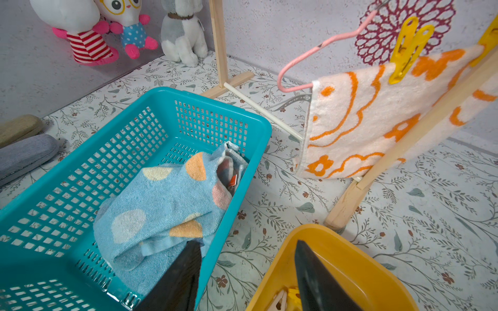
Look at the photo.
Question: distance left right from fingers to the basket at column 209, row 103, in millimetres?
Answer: 76 mm left

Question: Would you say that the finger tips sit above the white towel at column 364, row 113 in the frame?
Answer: no

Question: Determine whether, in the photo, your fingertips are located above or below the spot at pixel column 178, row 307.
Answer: above

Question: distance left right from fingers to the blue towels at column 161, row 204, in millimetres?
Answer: 125 mm left

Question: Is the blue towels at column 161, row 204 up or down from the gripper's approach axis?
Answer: down

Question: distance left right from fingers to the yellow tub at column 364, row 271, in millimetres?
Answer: 158 mm right

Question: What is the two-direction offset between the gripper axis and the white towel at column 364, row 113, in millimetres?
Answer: 149 mm right, 29 mm up

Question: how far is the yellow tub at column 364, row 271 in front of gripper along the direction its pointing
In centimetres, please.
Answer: 8.2 cm

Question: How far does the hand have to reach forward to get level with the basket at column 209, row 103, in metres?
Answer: 0.276 m

